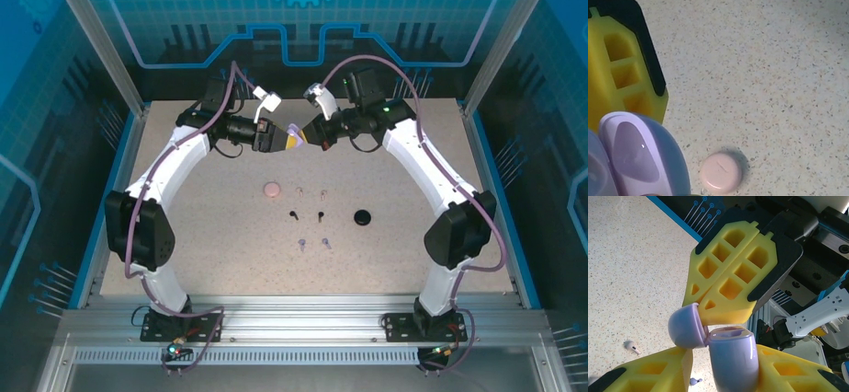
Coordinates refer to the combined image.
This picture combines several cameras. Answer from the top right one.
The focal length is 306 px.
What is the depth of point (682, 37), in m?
0.496
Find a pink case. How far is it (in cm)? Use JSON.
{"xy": [723, 170], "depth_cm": 35.9}
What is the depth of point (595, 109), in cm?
10.8
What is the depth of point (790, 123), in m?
0.377
